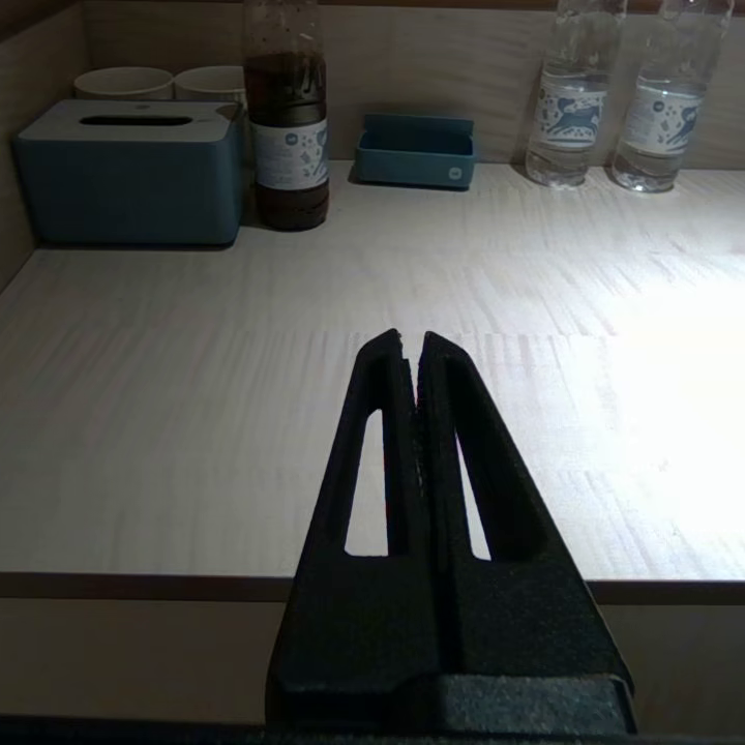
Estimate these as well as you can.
<question>How much is the width of the small white care label @ (287, 146)? Measure in millimeters. No need to be exact.</question>
<answer>About 59 mm.</answer>
